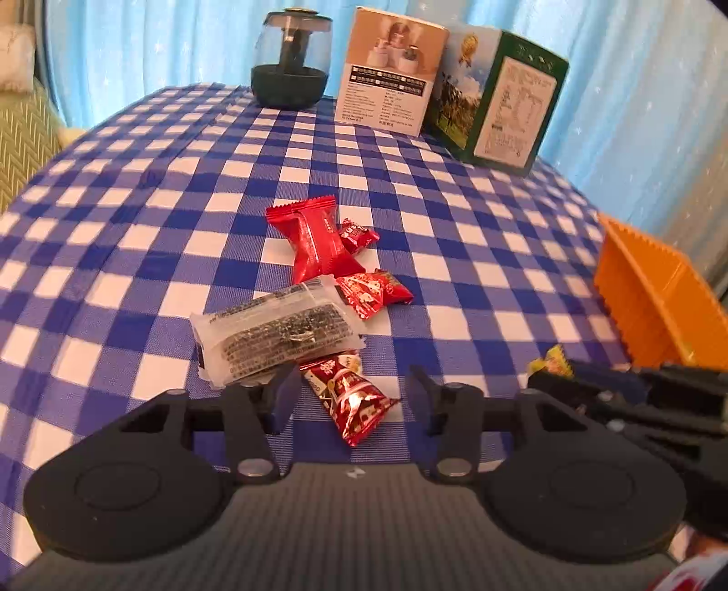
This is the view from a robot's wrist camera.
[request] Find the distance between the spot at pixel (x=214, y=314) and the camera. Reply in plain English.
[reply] 16.4 centimetres or so.
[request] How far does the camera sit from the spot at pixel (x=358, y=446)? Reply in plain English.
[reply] Maybe 14.9 centimetres.
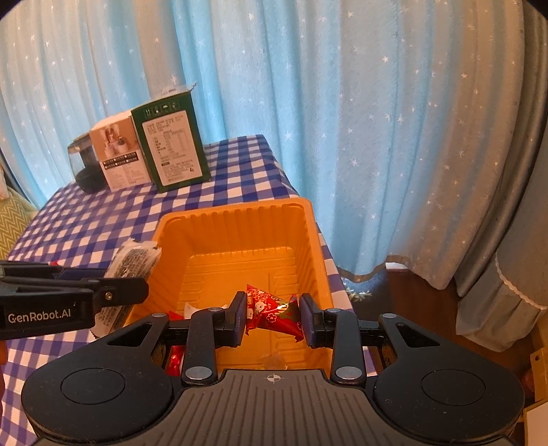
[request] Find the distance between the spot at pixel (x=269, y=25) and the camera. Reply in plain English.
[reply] 55.9 centimetres or so.
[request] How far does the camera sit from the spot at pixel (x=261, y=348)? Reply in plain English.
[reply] Maybe 26.1 centimetres.
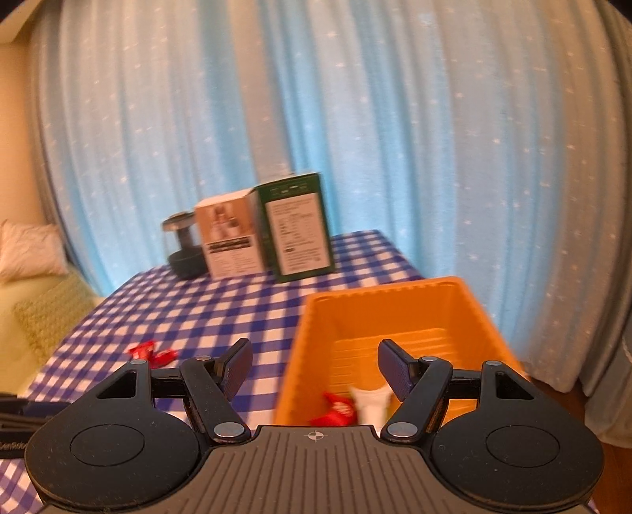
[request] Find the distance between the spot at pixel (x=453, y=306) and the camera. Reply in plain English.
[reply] 35.5 centimetres or so.
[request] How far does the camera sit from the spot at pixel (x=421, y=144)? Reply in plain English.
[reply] Maybe 73.9 centimetres.
